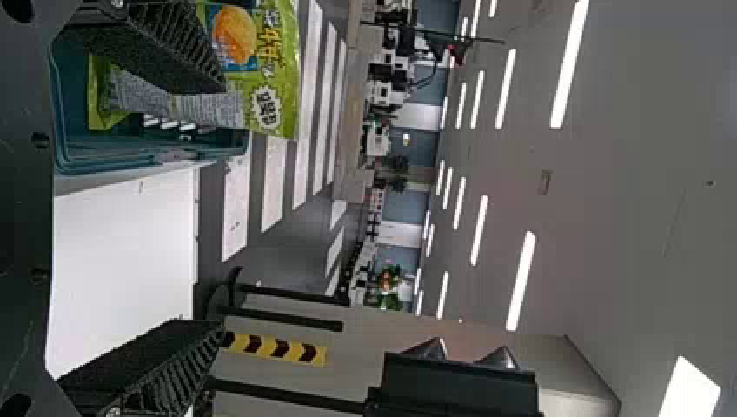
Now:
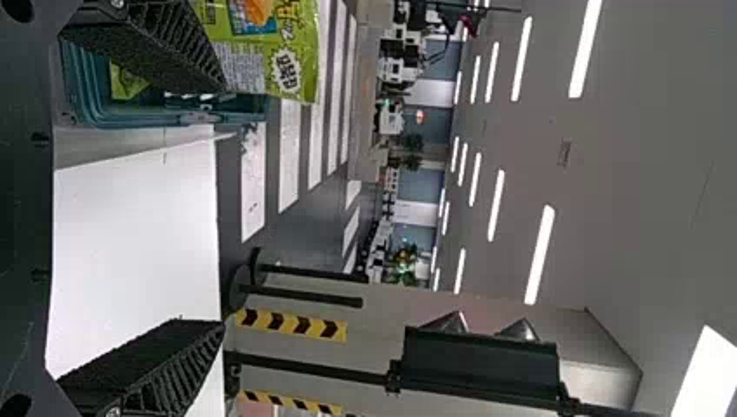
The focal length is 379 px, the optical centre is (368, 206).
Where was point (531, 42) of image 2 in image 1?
[514, 73]
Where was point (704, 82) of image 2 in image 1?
[675, 120]
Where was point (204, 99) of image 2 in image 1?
[183, 130]
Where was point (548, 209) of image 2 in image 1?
[529, 235]
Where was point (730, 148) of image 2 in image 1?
[699, 183]
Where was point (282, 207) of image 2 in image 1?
[265, 227]
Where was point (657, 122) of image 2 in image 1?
[633, 155]
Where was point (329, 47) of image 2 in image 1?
[318, 69]
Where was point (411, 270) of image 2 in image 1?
[394, 291]
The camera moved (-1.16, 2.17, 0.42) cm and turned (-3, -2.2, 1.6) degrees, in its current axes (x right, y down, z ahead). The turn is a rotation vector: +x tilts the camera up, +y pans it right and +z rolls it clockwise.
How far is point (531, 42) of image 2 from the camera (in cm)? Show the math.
Match in image 1: (514, 73)
Lens distortion: small
With the camera's turn undone = (514, 73) rotated by (3, 2.2, -1.6) degrees = (530, 44)
Parallax in y = 44 − 42 = 2 px, too small to triangulate
Estimated depth ≈ 558.3 cm
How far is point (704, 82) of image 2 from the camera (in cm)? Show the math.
Match in image 1: (675, 120)
Lens distortion: small
With the camera's turn undone = (675, 120) rotated by (3, 2.2, -1.6) degrees = (702, 86)
Parallax in y = 86 − 82 = 4 px, too small to triangulate
Estimated depth ≈ 211.2 cm
